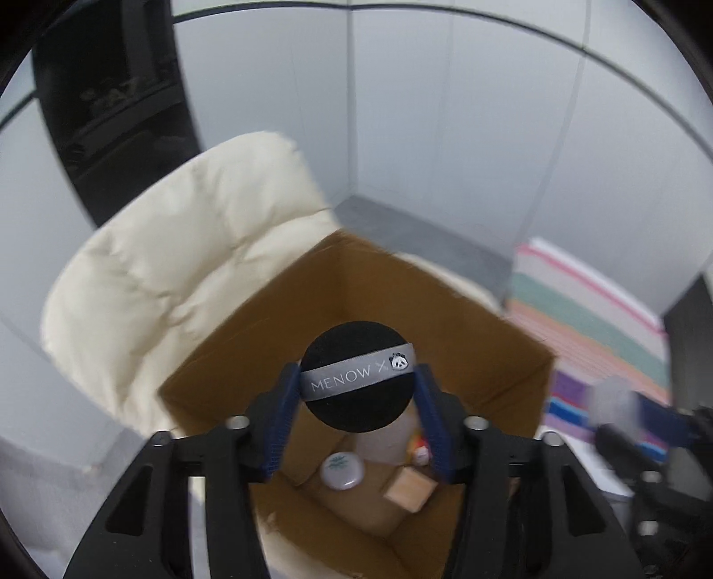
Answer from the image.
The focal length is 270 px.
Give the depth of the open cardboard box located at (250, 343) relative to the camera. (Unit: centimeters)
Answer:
Depth: 29.2 centimeters.
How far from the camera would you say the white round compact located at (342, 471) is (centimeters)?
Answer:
Looks like 33.3 centimeters.
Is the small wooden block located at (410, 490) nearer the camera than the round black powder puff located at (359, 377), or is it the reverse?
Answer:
It's the round black powder puff.
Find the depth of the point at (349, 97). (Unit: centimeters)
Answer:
The camera is 98.8 centimeters from the point at (349, 97).
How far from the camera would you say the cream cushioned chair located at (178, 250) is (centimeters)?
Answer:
Roughly 32.8 centimeters.
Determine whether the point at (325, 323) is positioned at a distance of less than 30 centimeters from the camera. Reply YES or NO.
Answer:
NO
